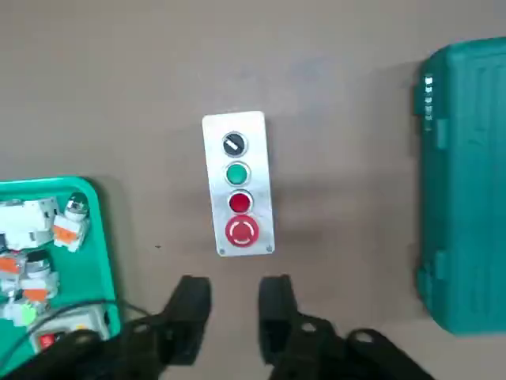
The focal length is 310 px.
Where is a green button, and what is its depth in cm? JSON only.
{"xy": [236, 172], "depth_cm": 34.7}
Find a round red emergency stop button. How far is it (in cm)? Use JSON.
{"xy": [241, 229], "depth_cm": 35.3}
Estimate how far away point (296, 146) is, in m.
0.41
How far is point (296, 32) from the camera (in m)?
0.39
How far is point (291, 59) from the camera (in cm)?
39.2
